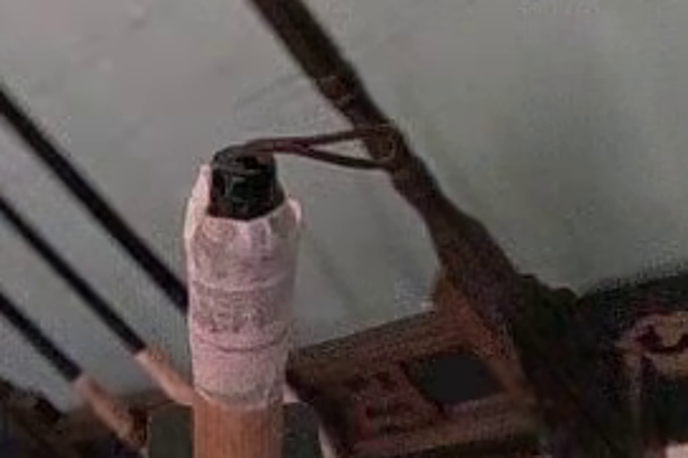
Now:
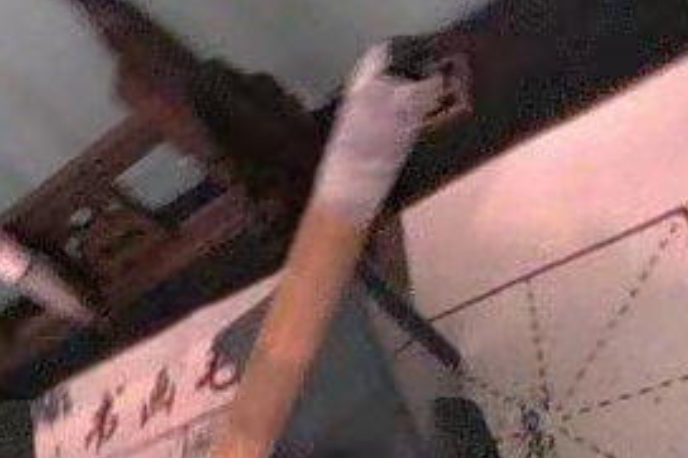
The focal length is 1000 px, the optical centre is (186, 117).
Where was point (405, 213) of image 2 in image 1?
[667, 455]
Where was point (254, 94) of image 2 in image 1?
[556, 314]
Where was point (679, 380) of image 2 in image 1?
out of view
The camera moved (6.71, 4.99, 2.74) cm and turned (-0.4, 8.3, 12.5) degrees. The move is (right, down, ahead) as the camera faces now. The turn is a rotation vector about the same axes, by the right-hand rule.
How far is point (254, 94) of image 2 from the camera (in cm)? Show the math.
In image 1: (556, 314)
Lens distortion: small
Without the rotation = (556, 314) rotated by (0.4, -8.3, -12.5) degrees = (430, 233)
Disparity in x = 430 − 254 = 176 px
Pixels from centre = 430 − 186 = 244 px
Depth = (focal length × move right − pixels from centre × move ahead) / disparity = (1000 × 6.71 − 244 × 2.74) / 176 = (6710 − 668.56) / 176 = 6041.44 / 176 = 34.3 cm
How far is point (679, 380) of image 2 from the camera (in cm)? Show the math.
In image 1: out of view, so can't triangulate
Depth by eye ≈ 24.6 cm
